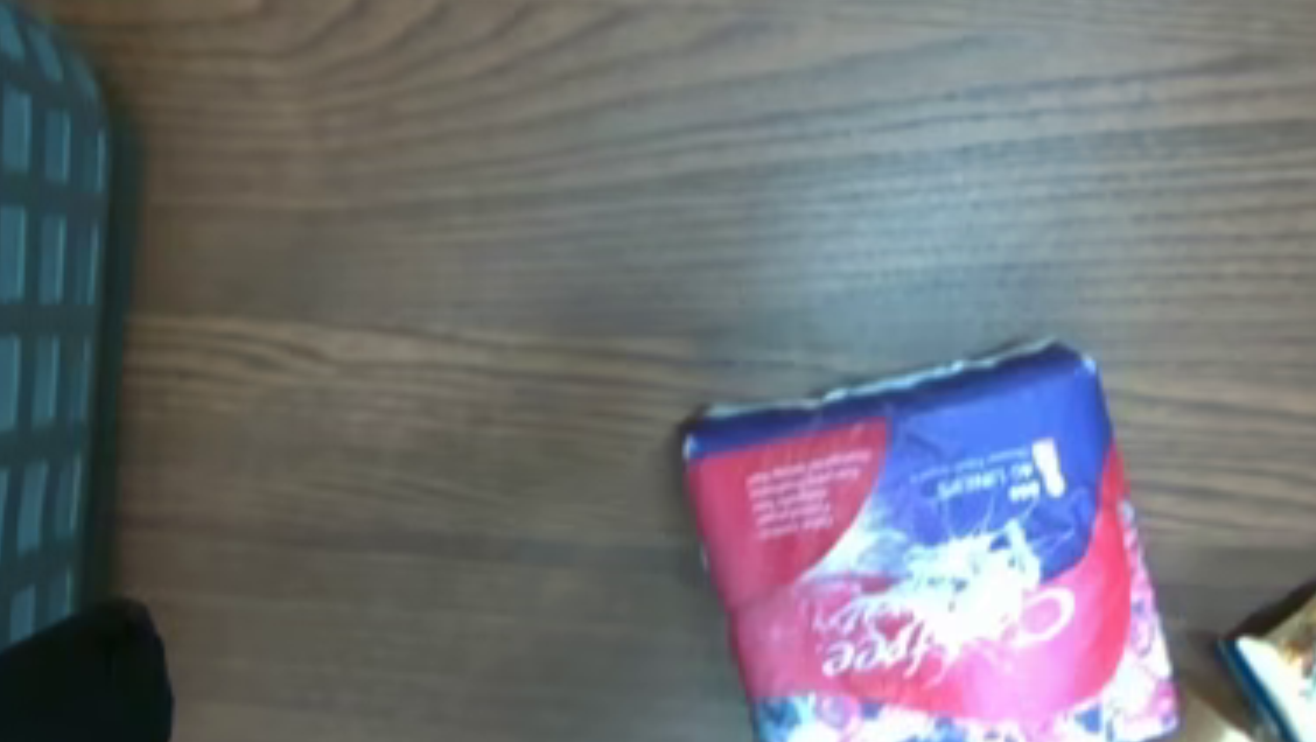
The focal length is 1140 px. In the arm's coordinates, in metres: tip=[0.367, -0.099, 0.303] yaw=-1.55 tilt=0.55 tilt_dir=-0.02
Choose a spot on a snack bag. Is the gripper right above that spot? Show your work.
Snack bag: pixel (915, 512)
Spot straight below the gripper: (717, 451)
Error right in the picture ≈ 0.061 m
Error up in the picture ≈ -0.018 m
Picture right, in the arm's axes = (cos(yaw), sin(yaw)) = (cos(-1.55), sin(-1.55)) = (0.021, -1.000)
Picture up, in the arm's axes = (-sin(yaw), cos(yaw)) = (1.000, 0.021)
Move = error right * picture right + error up * picture up = 0.061 * (0.021, -1.000) + (-0.018) * (1.000, 0.021) = (-0.017, -0.061) m
New position = tip + move = (0.367, -0.099) + (-0.017, -0.061) = (0.350, -0.160) m
Length of the move = sqrt((-0.017)^2 + (-0.061)^2) = 0.063 m
Lined up (within 0.02 m)? 0.063 >= 0.02, so no
